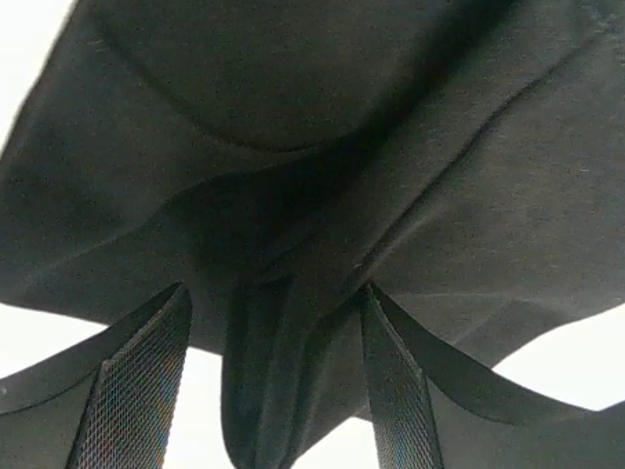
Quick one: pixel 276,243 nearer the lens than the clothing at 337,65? Nope.
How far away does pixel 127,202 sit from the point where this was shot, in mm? 130 millimeters.
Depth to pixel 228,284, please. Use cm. 15.5 centimeters.
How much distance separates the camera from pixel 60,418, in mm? 68 millimeters.
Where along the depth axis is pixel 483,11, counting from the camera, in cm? 10.5 centimeters.
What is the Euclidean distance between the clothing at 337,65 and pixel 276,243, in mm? 52 millimeters.
